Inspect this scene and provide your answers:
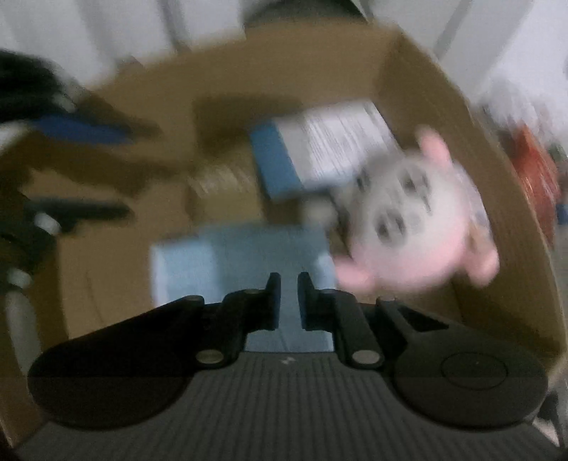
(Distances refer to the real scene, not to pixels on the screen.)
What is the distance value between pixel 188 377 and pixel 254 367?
16mm

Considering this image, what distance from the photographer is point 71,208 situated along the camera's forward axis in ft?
0.433

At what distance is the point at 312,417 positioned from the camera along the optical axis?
0.136 feet

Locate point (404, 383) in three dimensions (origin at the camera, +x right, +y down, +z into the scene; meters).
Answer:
(0.026, 0.037, 0.045)

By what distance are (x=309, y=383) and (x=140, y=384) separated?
38mm

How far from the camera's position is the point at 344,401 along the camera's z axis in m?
0.045

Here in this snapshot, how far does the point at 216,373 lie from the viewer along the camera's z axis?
51 mm

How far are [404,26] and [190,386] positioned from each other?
129.3cm

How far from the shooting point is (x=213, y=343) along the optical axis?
6.1 centimetres

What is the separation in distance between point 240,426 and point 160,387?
0.020m

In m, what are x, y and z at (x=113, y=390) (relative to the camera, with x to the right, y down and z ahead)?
(-0.039, 0.040, 0.040)

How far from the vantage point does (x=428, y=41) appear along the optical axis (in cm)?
88.5

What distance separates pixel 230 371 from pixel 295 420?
0.019 m

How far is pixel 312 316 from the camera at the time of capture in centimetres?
8.5

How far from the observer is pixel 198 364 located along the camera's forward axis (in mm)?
53

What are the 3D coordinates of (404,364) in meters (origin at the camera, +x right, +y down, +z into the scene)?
(0.027, 0.035, 0.050)

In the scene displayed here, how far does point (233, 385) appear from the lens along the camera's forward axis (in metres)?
0.048
